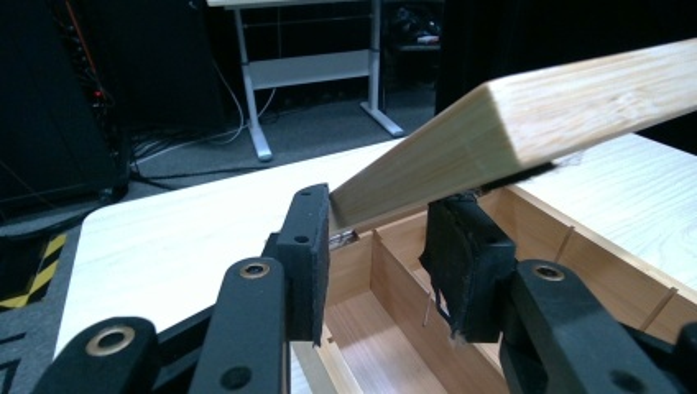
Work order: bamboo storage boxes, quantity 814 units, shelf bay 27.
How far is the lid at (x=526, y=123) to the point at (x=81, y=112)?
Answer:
Approx. 170.4 cm.
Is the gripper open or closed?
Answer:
It's open.
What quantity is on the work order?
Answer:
814 units
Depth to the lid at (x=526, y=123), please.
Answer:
Approx. 5.0 cm.
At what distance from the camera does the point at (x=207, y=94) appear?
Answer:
Approx. 185.2 cm.
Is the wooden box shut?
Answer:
No, the wooden box is open.
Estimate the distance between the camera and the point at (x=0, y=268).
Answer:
Approx. 120.9 cm.
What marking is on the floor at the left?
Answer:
There is yellow and black diagonal striping on the floor.
